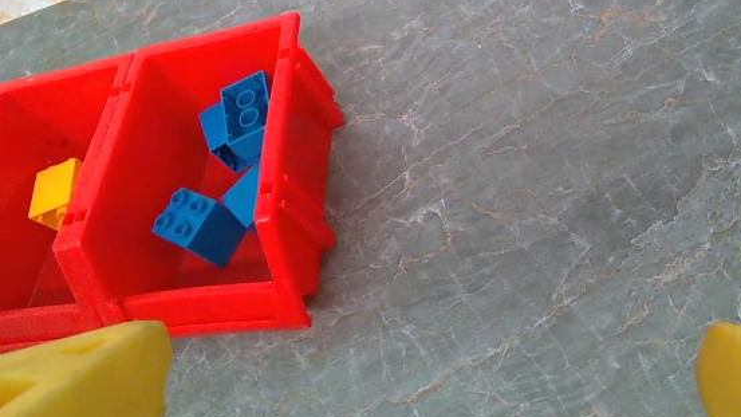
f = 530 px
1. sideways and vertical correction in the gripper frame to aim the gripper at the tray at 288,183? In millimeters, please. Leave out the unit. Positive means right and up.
[-74, -58]
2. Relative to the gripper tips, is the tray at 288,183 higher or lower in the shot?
higher
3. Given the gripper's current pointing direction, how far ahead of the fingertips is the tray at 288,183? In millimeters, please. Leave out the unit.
163
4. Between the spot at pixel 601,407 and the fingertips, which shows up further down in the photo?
the spot at pixel 601,407
